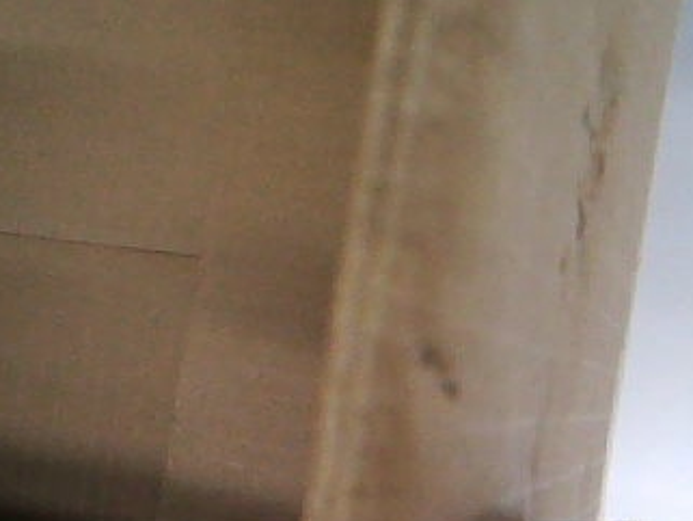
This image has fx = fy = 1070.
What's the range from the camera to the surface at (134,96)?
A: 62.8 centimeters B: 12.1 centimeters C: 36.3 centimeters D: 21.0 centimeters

C

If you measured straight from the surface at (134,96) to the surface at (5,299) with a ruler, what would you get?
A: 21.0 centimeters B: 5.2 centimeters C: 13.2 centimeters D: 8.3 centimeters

D

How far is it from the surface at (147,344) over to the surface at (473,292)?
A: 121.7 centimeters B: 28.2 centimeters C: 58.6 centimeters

B

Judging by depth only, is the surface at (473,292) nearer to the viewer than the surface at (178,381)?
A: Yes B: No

A

